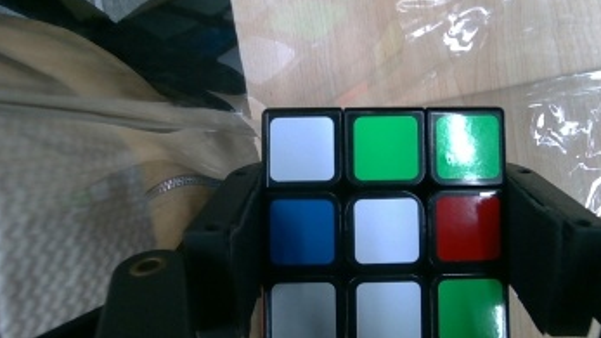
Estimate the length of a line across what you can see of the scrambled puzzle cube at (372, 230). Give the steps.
Actual size ≈ 5.5 cm
Edge pixels: (267, 232), (501, 228)
Size in the image = √((501 − 267)² + (232 − 228)²) = 234 px
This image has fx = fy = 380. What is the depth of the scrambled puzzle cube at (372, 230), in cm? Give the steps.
Distance = focal length × actual size / size in the image = 380 × 5.5 / 234 = 8.9 cm
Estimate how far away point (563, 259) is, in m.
0.069
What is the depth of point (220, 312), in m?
0.070
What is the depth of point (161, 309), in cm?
5.5
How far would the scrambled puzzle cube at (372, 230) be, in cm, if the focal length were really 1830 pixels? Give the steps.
Distance = focal length × actual size / size in the image = 1830 × 5.5 / 234 = 43.0 cm
